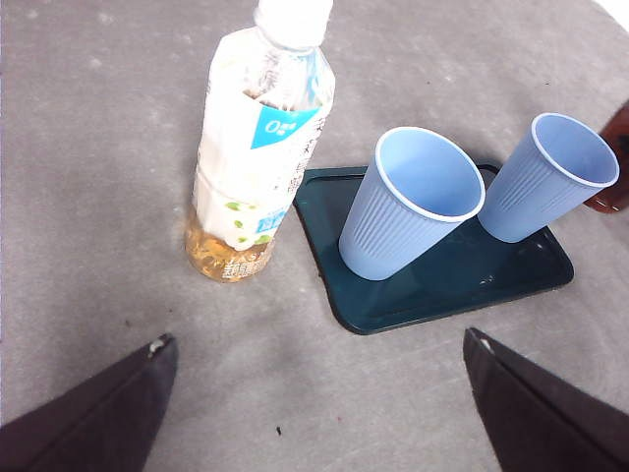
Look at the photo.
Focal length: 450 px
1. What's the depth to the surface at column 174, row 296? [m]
0.319m
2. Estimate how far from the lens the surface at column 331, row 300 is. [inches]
13.8in
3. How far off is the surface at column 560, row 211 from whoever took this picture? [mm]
395mm
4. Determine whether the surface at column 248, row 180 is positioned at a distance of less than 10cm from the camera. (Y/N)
N
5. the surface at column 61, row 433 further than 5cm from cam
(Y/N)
Y
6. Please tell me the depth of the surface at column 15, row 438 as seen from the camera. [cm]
7.4cm
